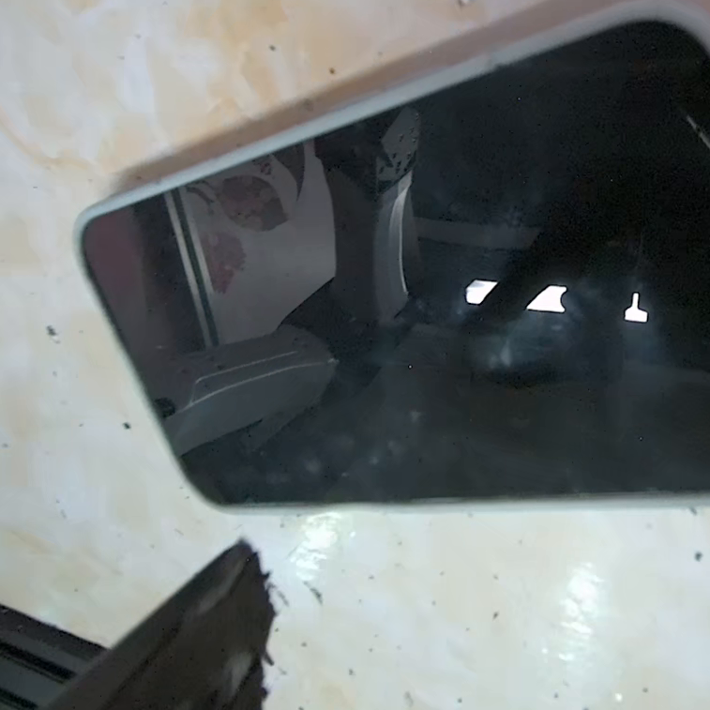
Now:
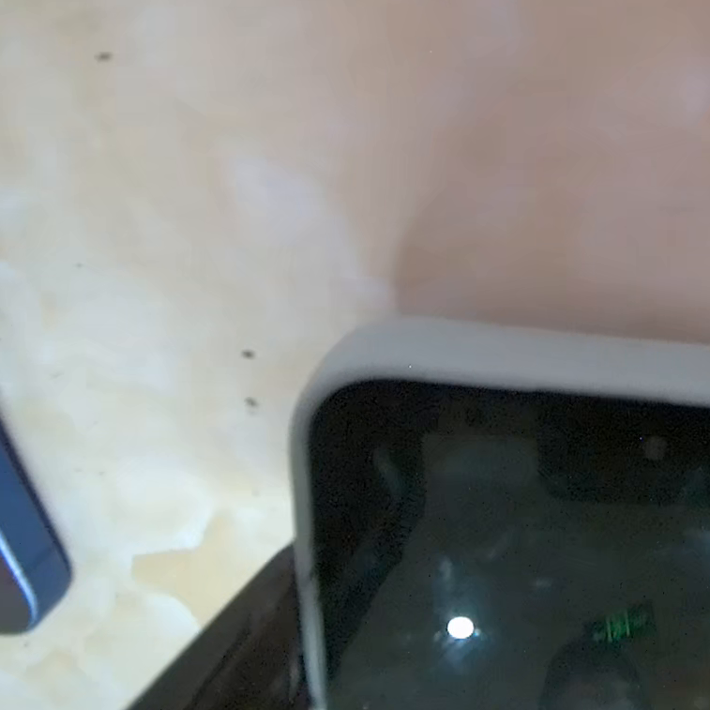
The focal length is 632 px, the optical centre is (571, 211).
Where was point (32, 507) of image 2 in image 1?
out of view
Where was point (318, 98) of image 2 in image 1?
out of view
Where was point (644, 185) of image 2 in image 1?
out of view
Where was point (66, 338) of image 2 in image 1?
out of view
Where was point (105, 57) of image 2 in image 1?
out of view
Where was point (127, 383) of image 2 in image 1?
out of view
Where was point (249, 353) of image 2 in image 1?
out of view
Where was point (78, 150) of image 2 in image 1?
out of view
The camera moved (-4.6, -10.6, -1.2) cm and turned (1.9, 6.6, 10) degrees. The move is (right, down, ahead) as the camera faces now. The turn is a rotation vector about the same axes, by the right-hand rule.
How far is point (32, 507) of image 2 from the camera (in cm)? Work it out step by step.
Match in image 1: out of view, so can't triangulate
Estimated depth ~ 12.1 cm
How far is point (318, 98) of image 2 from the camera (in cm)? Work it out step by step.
Match in image 1: out of view, so can't triangulate
Estimated depth ~ 8.7 cm
